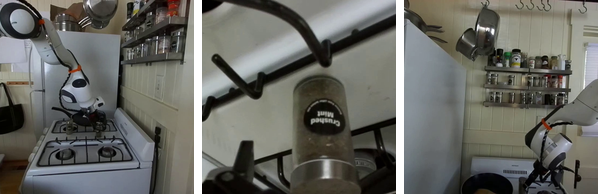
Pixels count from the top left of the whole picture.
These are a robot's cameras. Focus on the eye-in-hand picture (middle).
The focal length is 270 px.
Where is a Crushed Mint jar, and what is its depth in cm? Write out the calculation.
Pixel: (323, 134)
Opposite edges: (292, 146), (350, 136)
Size in the image = sqrt((350 - 292)^2 + (146 - 136)^2) = 59 px
Real size ≈ 4.1 cm
Distance from the camera = focal length * real size / size in the image = 270 * 4.1 / 59 = 18.8 cm
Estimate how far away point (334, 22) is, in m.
0.19
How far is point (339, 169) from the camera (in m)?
0.16
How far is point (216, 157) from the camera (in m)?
0.33
